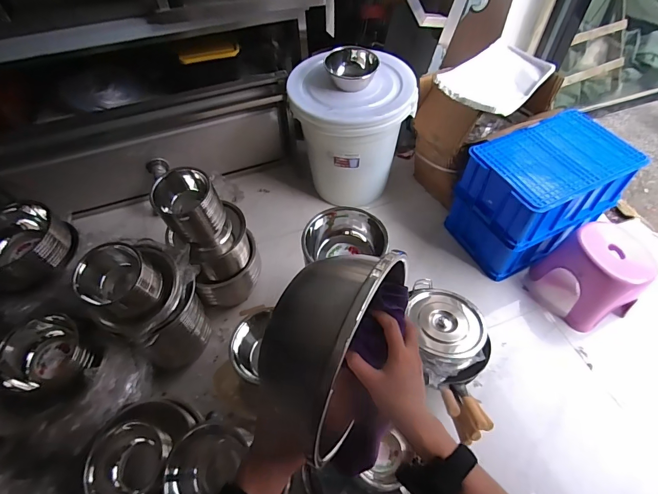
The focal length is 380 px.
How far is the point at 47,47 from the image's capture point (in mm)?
1714

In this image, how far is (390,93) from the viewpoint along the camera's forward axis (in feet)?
5.36

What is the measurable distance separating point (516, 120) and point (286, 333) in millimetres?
1915

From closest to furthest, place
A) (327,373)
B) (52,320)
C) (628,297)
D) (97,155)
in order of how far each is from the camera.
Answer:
(327,373)
(52,320)
(628,297)
(97,155)

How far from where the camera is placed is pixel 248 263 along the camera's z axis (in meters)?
1.55

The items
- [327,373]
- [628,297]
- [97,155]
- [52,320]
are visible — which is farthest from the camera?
[97,155]

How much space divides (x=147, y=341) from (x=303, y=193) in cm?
123.9

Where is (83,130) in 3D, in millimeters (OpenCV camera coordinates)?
(-1319, -627, 2030)

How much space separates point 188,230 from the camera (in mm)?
1287

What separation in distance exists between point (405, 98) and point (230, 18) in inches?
36.92

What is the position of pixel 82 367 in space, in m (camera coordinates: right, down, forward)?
(-0.710, 0.346, 1.086)

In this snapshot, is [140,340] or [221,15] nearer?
[140,340]

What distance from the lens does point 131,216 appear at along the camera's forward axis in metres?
1.99

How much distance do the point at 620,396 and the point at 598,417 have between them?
0.14 meters

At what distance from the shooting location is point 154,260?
1164 mm

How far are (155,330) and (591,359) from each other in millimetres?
1629

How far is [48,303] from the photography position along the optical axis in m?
1.20

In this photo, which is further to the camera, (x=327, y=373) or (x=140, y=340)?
(x=140, y=340)

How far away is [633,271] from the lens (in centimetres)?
141.4

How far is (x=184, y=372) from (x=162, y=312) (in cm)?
45.9

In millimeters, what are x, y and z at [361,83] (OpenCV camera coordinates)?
(141, -710, 1636)

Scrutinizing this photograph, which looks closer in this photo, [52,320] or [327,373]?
[327,373]

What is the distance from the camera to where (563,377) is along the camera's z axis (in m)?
1.48
